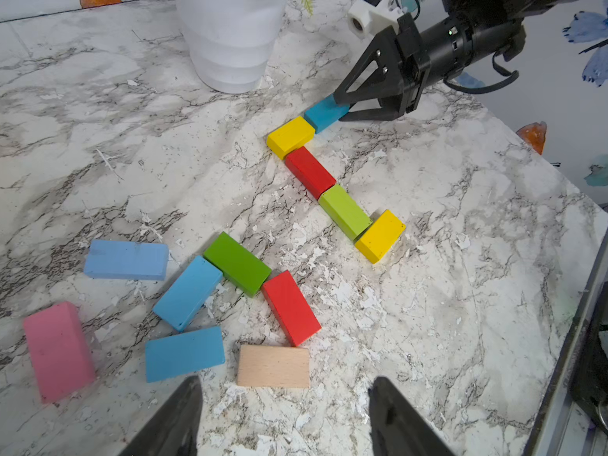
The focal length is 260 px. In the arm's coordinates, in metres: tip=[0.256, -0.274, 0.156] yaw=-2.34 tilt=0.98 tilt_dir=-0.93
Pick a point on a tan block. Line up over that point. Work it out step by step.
Tan block: pixel (273, 366)
Spot straight below the gripper: (247, 387)
Error right in the picture: about 0.021 m
Error up in the picture: about 0.014 m
Picture right, in the arm's axes = (cos(yaw), sin(yaw)) = (cos(-2.34), sin(-2.34)) = (-0.696, -0.718)
Picture up, in the arm's axes = (-sin(yaw), cos(yaw)) = (0.718, -0.696)
Move = error right * picture right + error up * picture up = 0.021 * (-0.696, -0.718) + 0.014 * (0.718, -0.696) = (-0.005, -0.025) m
Goal = tip + move = (0.256, -0.274) + (-0.005, -0.025) = (0.251, -0.299) m
Length of the move = sqrt((-0.005)^2 + (-0.025)^2) = 0.025 m
Lined up before moving (within 0.02 m)? 0.025 >= 0.02, so no
